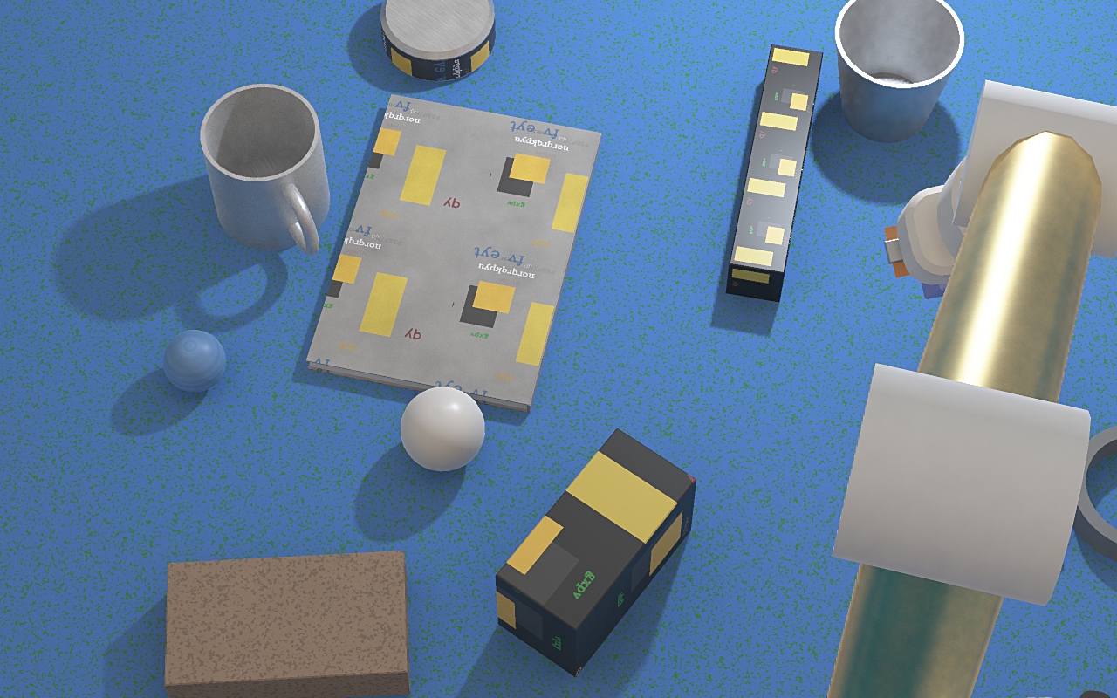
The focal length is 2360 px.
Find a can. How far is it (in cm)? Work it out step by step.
Location: (438, 37)
Edges: (382, 41), (494, 41)
Apparent span = 494 - 382 = 112 px
Physical span ≈ 8.2 cm
Distance = focal length · physical span / apparent span = 2360 · 8.2 / 112 = 172.8 cm
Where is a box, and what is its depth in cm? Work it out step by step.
Location: (595, 551)
Edges: (523, 641), (666, 459)
Apparent span = √((666 - 523)² + (641 - 459)²) = 231 px
Physical span ≈ 14.9 cm
Distance = focal length · physical span / apparent span = 2360 · 14.9 / 231 = 152.2 cm
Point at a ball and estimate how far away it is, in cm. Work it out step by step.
Location: (194, 360)
Edges: (172, 383), (215, 339)
Apparent span = √((215 - 172)² + (383 - 339)²) = 62 px
Physical span ≈ 4.2 cm
Distance = focal length · physical span / apparent span = 2360 · 4.2 / 62 = 159.9 cm
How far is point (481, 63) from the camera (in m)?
1.760
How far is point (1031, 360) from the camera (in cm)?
89.4
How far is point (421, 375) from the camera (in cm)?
162.1
